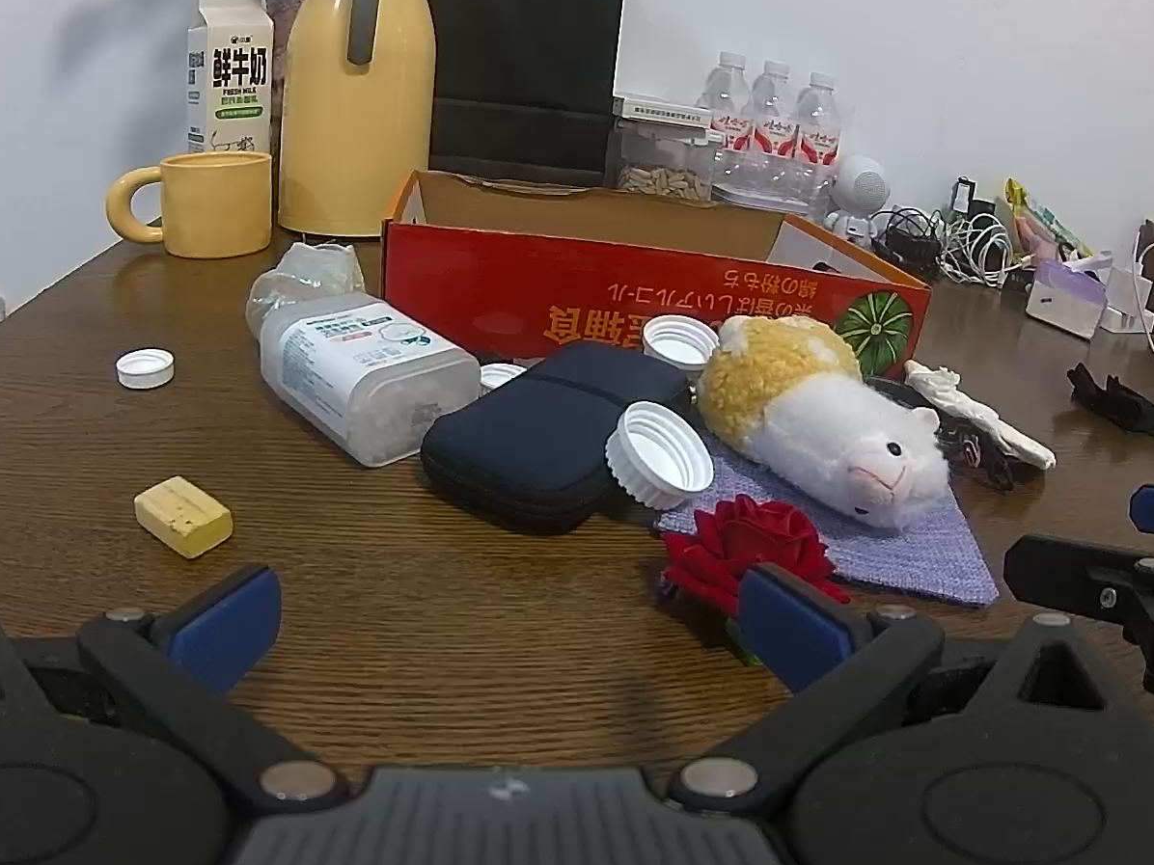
Q: To shift a digital zoom from framing the white lid @ (657, 460) to framing the yellow thermos @ (357, 94), which horizontal direction must the view pan in the image, right or left?
A: Left.
Q: To put the yellow thermos @ (357, 94) on the opposite side of the white lid @ (657, 460) in the camera's view, should it be moved left or right?
A: Right.
Q: If this photo were rotated 90 degrees counterclockwise, would the milk carton @ (231, 75) end up nearer the bottom or top?
A: Bottom.
Q: If the gripper ignored the item closer to the image's bottom edge, which of the yellow thermos @ (357, 94) or the yellow eraser @ (183, 514) would it pick?
A: The yellow thermos.
Q: If the image were flipped top-to-bottom, would the yellow mug @ (206, 202) lie to the right or left of the plush sheep @ (814, 413)?
A: Left.
Q: If the image's left-right axis were kept as is, which side of the yellow mug @ (206, 202) would the navy pouch @ (543, 432) be on: right or left?
A: Right.
